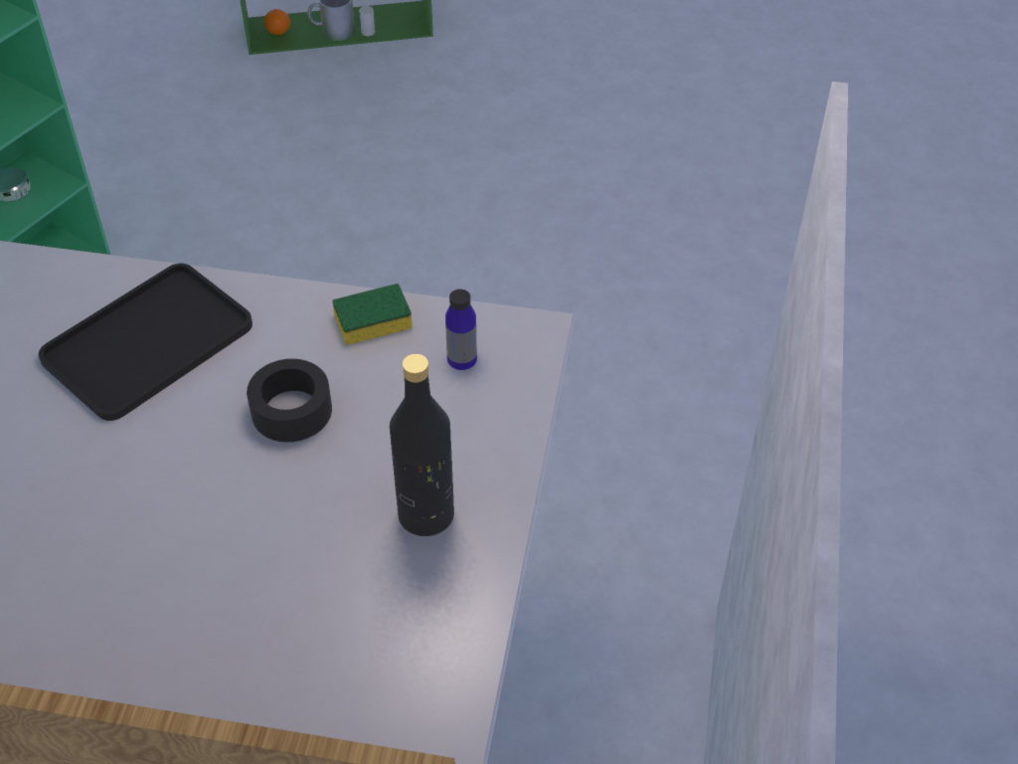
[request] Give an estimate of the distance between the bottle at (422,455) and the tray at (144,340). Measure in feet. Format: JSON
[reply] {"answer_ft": 1.9}
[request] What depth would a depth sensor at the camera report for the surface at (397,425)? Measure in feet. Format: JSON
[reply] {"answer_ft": 5.5}
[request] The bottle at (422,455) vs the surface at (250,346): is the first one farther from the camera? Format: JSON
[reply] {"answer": false}
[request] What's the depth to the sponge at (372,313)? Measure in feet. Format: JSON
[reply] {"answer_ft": 6.7}
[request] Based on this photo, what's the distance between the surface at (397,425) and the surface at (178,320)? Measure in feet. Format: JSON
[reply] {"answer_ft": 1.8}
